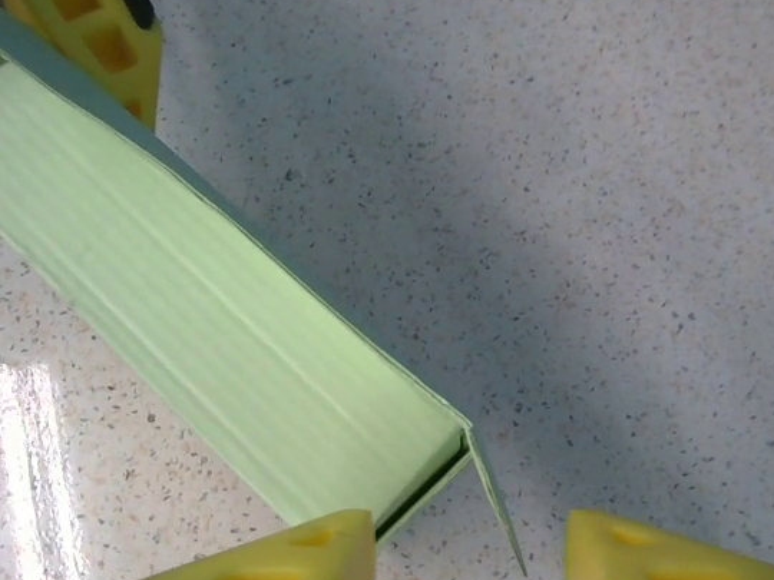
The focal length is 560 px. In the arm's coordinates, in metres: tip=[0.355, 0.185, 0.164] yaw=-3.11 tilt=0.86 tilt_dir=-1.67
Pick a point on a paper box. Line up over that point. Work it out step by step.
Paper box: at (217, 340)
Where the gripper would land: (415, 552)
Gap right in the picture ≈ -0.051 m
Gap up in the picture ≈ 0.042 m
Picture right, in the arm's axes = (cos(yaw), sin(yaw)) = (cos(-3.11), sin(-3.11)) = (-1.000, -0.032)
Picture up, in the arm's axes = (-sin(yaw), cos(yaw)) = (0.032, -1.000)
Move = gap right × picture right + gap up × picture up = -0.051 × (-1.000, -0.032) + 0.042 × (0.032, -1.000) = (0.052, -0.040) m
New position = tip + move = (0.355, 0.185) + (0.052, -0.040) = (0.407, 0.145) m
Distance to move = √(0.052² + (-0.040)²) = 0.066 m
Lined up already (within 0.02 m)? 0.066 ≥ 0.02, so no
